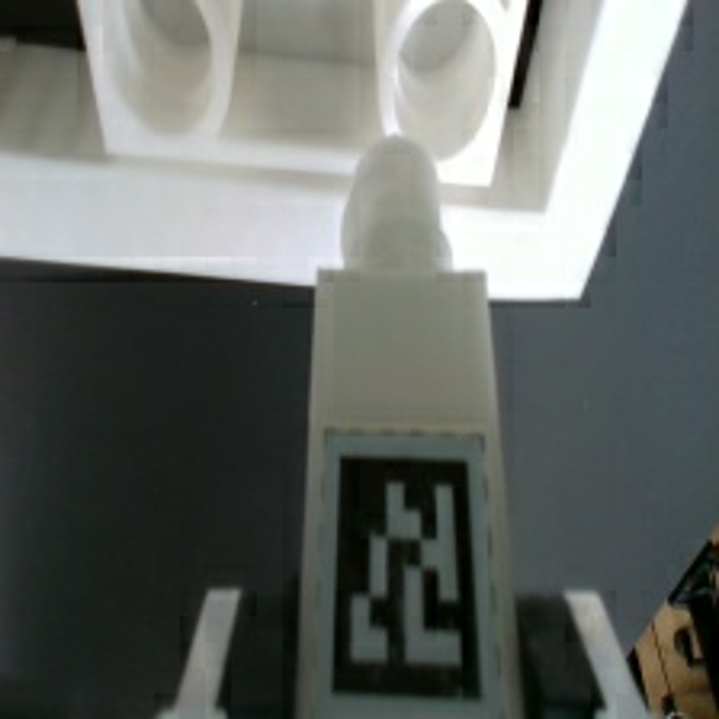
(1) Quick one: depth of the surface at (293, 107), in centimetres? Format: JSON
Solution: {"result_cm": 14.3}
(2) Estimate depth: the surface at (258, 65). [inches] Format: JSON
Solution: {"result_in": 5.7}
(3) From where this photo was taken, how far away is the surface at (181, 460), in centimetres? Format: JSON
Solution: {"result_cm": 23.4}
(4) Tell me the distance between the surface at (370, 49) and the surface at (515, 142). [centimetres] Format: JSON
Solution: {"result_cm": 4.7}
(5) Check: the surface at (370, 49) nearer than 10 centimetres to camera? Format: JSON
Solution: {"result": false}
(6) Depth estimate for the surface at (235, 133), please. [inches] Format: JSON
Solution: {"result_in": 5.3}
